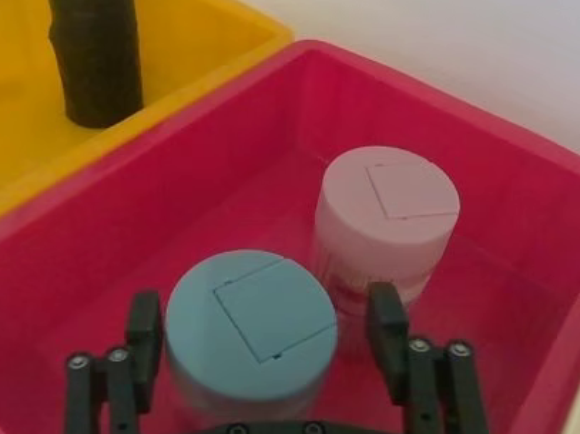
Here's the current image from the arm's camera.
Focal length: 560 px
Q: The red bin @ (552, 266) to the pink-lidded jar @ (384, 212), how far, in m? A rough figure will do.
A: 0.11 m.
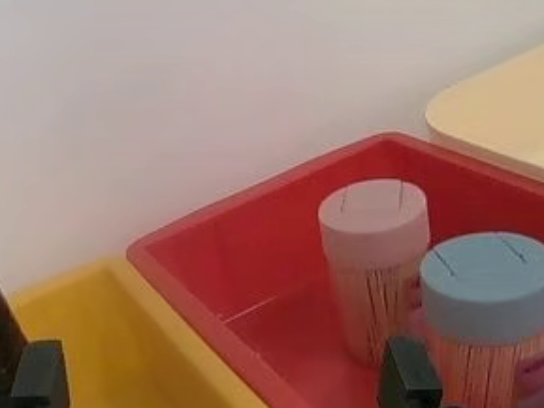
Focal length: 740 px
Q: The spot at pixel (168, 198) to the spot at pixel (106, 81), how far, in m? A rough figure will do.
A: 0.08 m.
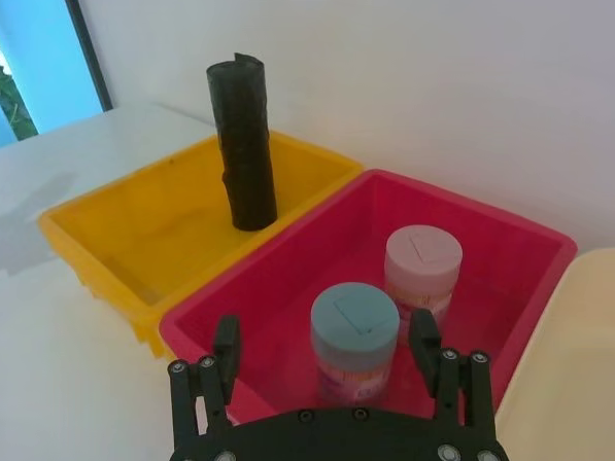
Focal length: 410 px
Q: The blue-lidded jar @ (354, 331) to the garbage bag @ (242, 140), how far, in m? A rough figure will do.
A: 0.20 m.
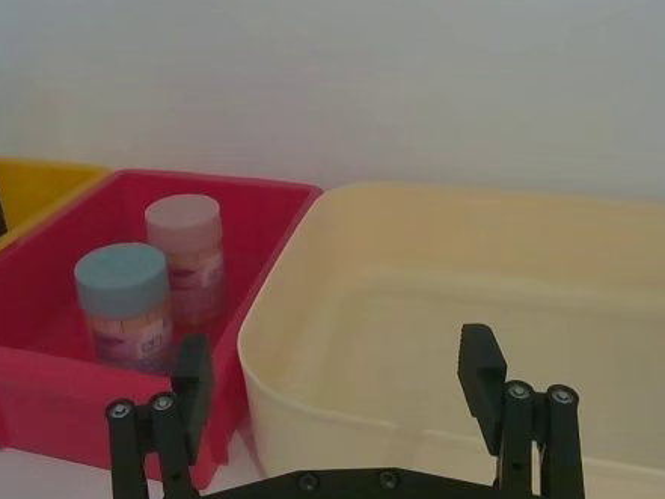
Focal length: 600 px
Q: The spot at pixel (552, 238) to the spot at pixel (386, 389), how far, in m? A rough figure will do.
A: 0.17 m.
